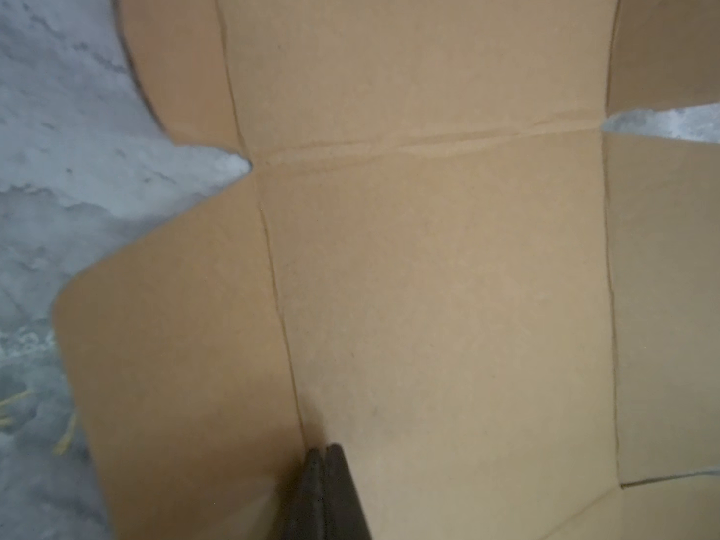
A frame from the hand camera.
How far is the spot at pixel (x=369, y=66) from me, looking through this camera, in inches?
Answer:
approx. 3.7 inches
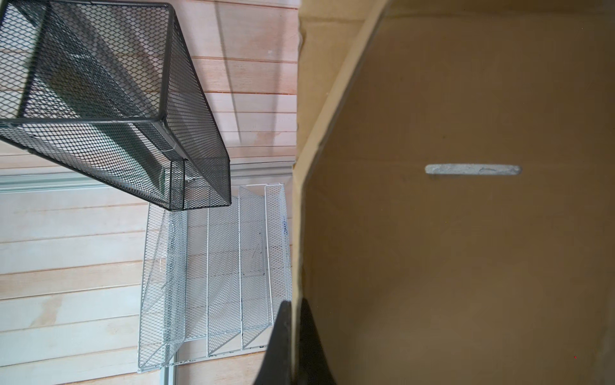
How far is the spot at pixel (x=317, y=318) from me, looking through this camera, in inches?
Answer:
approx. 5.3 inches
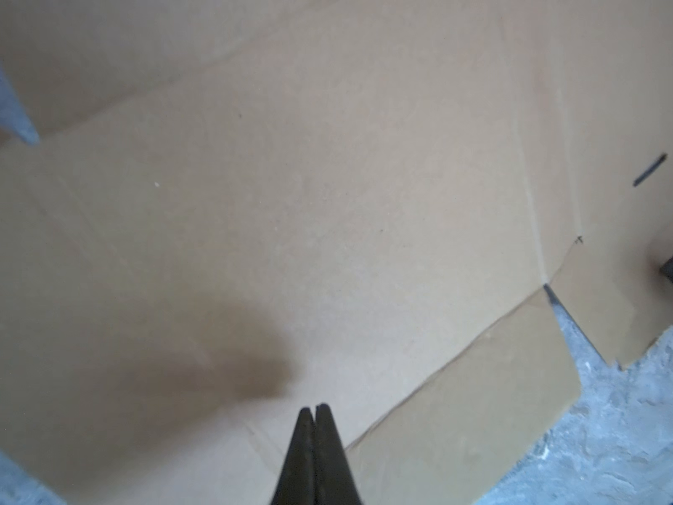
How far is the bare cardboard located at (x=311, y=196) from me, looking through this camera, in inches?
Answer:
approx. 3.9 inches
